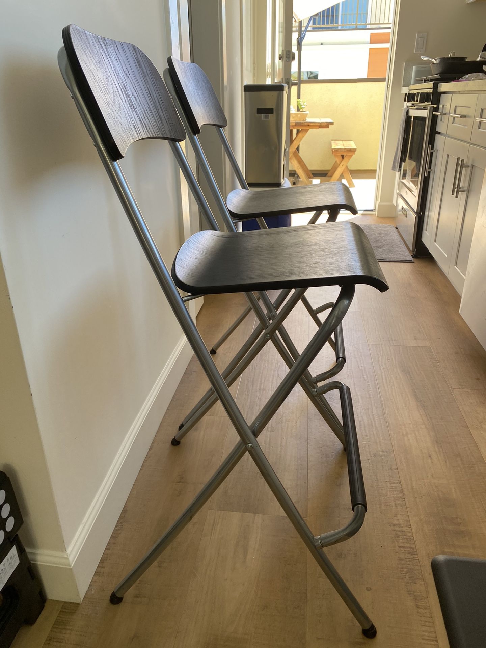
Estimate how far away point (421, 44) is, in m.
3.326
